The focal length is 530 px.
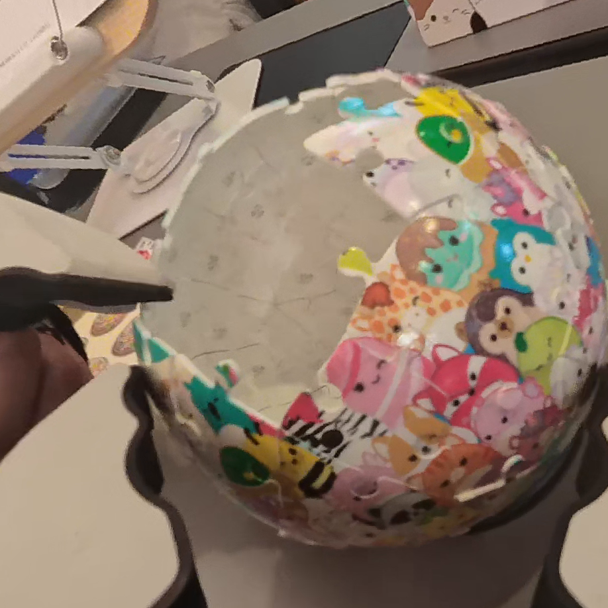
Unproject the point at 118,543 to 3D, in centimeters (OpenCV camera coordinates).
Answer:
(-2.5, 3.4, 7.4)

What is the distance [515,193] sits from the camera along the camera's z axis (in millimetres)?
106

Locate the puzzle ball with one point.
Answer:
(432, 306)

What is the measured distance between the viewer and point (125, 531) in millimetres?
76

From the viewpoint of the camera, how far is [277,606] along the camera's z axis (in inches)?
7.95

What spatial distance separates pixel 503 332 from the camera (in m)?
0.097

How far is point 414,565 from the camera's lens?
0.176 m

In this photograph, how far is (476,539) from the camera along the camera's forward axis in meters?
0.167

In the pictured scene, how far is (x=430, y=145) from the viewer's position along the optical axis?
0.109 m

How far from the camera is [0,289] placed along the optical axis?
0.468 ft
